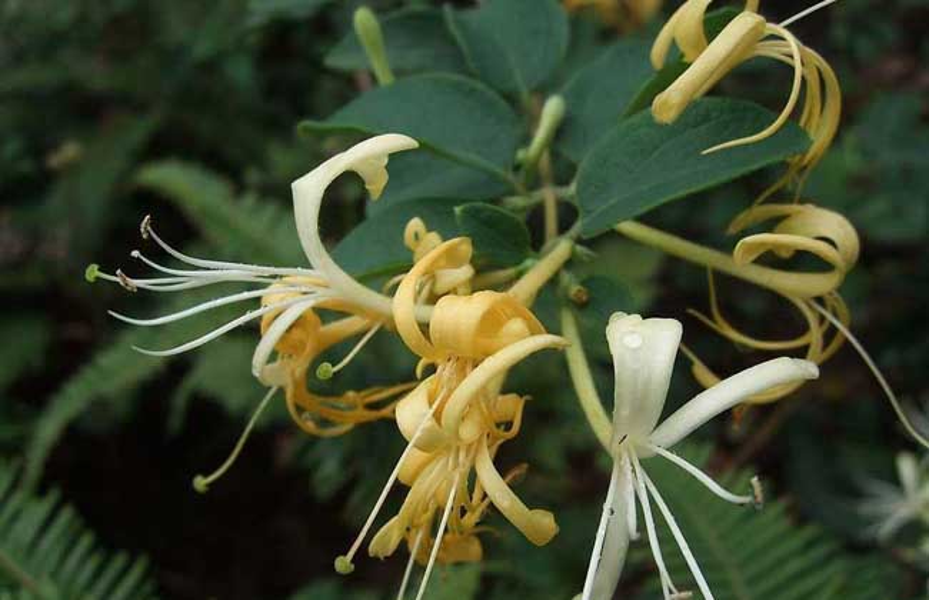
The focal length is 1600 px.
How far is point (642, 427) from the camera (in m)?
0.235
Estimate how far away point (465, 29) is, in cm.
33.0
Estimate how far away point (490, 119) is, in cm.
30.4
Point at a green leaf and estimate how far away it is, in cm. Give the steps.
Position in the image: (675, 159)
Edge pixels: (578, 193), (795, 125)
Size in pixels = √((795 − 578)² + (193 − 125)²) = 227 px
Real size ≈ 3.8 cm
Depth = focal length × real size / size in pixels = 1600 × 3.8 / 227 = 26.8 cm
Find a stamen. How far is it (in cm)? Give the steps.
Position in the image: (203, 306)
Edge pixels: (112, 316), (310, 287)
Size in pixels = √((310 − 112)² + (316 − 287)²) = 200 px
Real size ≈ 3.2 cm
Depth = focal length × real size / size in pixels = 1600 × 3.2 / 200 = 25.6 cm
